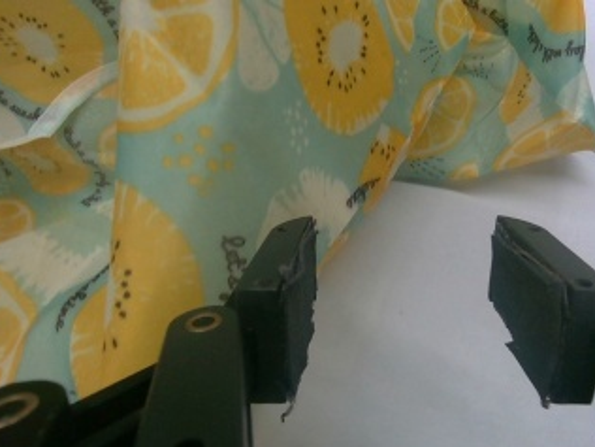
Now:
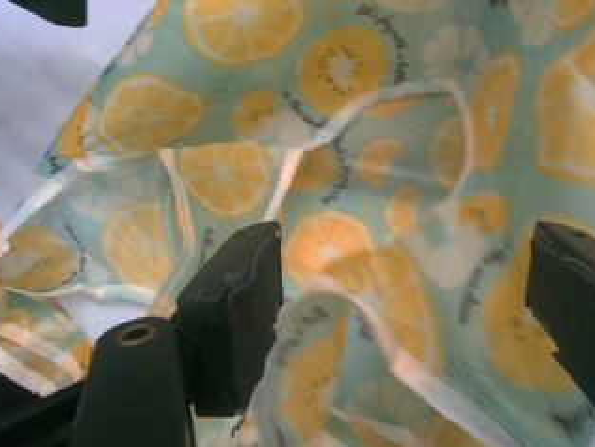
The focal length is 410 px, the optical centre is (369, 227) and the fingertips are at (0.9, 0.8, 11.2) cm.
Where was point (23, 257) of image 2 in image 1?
out of view
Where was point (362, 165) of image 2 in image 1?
[105, 156]
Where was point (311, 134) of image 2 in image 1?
[25, 128]
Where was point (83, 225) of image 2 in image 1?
out of view
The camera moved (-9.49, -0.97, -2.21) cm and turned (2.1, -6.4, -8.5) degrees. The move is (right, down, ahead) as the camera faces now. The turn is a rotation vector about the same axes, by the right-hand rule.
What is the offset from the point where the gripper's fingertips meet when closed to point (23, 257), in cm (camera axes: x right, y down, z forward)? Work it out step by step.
Same point in image 1: out of view, so can't triangulate
Estimated depth ~ 22.4 cm
Right of the camera ~ -19.1 cm
Down from the camera ~ 1.7 cm
Offset = (right, down, depth) - fingertips = (-19.1, 1.7, 22.4) - (0.9, 0.8, 11.2) = (-20.0, 0.9, 11.2) cm
Would closing now pinch that exact spot? no
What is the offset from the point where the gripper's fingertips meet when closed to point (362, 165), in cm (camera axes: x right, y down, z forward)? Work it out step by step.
Same point in image 1: (105, 156)
Lens distortion: small
With the camera's turn undone = (105, 156) rotated by (-2.1, 6.4, 8.5) degrees = (178, 143)
Shift in x = 178 - 362 = -184 px
Pixels from centre = 178 - 369 = -191 px
Depth = (focal length * move right - pixels from centre * move ahead) / shift = (410 * (-9.49) - (-191) * (-2.21)) / (-184) = (-3890.9 - 422.11) / (-184) = -4313.01 / (-184) = 23.4 cm
Right of the camera = (x - centre x) * depth / focal length = (362 - 369) * 23.4 / 410 = -0.4 cm
Down from the camera = (y - centre y) * depth / focal length = (165 - 227) * 23.4 / 410 = -3.5 cm
Offset = (right, down, depth) - fingertips = (-0.4, -3.5, 23.4) - (0.9, 0.8, 11.2) = (-1.3, -4.3, 12.2) cm
Would closing now pinch that exact spot? no
